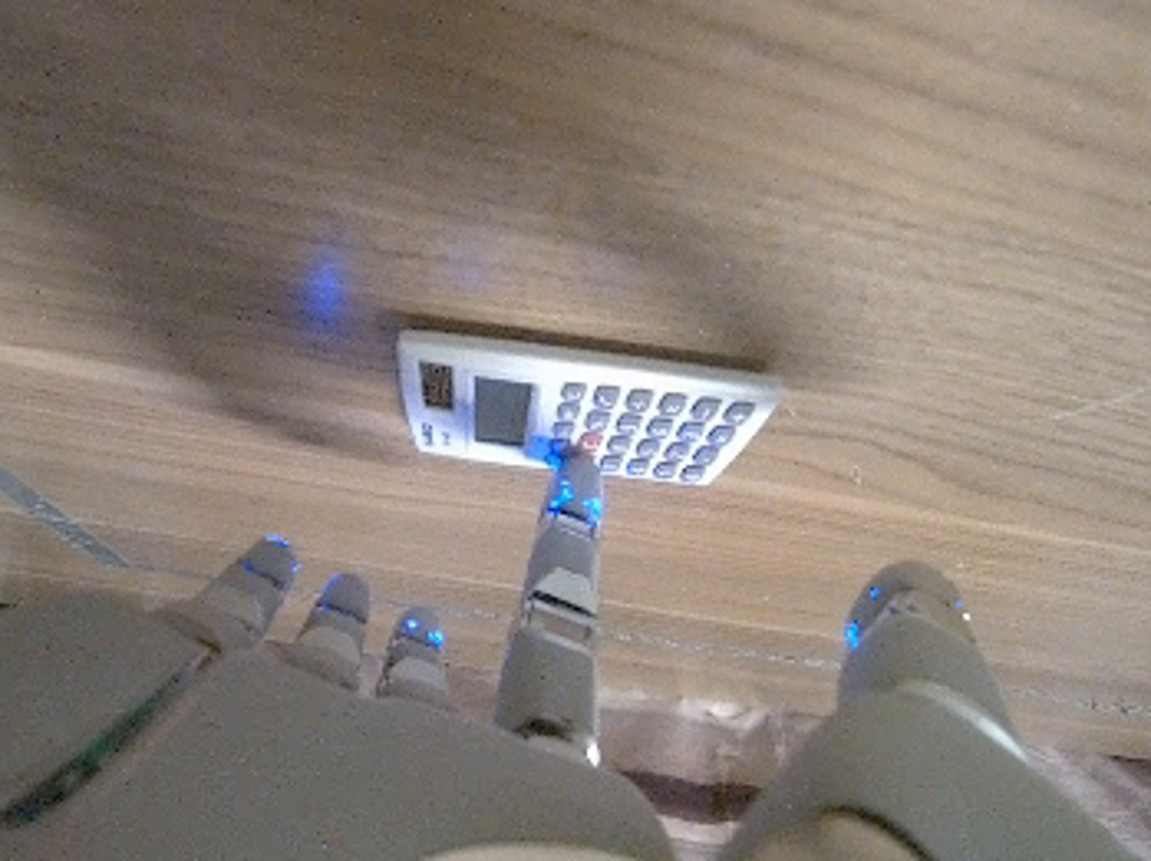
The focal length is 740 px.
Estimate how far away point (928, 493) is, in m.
0.209
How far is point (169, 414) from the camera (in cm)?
21.8
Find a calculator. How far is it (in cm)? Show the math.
Pixel: (512, 400)
Endpoints: (400, 388), (757, 432)
Apparent size = √((757 - 400)² + (432 - 388)²) = 360 px
Physical size ≈ 8.4 cm
Distance = focal length × physical size / apparent size = 740 × 8.4 / 360 = 17.3 cm
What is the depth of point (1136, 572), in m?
0.256
